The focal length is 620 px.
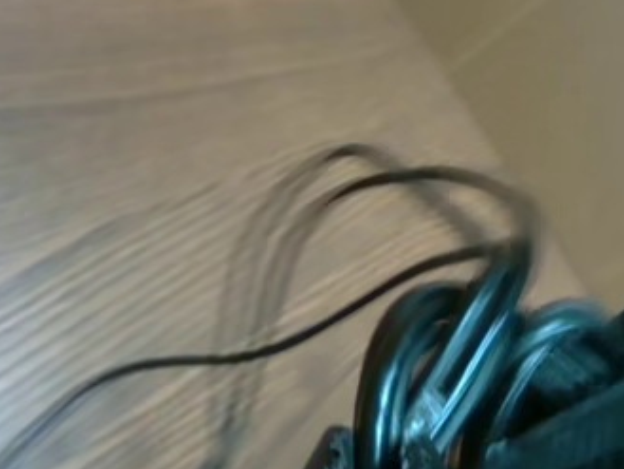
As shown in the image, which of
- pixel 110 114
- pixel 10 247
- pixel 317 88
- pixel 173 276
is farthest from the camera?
pixel 317 88

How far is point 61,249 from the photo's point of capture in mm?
424

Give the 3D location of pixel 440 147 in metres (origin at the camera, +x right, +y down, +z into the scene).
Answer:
(0.168, -0.113, 0.788)

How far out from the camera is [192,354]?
0.446 meters

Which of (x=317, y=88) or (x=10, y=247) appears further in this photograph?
(x=317, y=88)

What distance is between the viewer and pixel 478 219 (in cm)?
76.8

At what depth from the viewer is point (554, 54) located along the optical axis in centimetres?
79.5

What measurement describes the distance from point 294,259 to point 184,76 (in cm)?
18.8

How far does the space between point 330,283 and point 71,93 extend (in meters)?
0.256

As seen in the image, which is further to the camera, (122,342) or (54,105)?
(54,105)

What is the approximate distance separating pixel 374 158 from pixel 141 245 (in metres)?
0.310

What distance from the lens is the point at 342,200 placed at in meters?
0.621

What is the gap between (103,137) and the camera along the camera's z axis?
0.482m

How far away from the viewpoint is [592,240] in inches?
33.16

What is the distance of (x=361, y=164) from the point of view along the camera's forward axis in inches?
26.25

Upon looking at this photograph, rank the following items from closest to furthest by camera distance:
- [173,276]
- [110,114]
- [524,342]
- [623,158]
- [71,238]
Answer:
[524,342]
[71,238]
[173,276]
[110,114]
[623,158]

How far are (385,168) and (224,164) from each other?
0.215m

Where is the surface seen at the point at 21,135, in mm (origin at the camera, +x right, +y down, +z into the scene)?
(-194, -67, 444)

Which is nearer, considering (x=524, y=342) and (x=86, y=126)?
(x=524, y=342)

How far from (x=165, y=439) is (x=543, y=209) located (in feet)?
2.154

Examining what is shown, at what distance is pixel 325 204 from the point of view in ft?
1.978

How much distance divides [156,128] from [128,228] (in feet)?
0.328

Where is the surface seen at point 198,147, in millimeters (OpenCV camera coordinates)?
(-94, -73, 536)
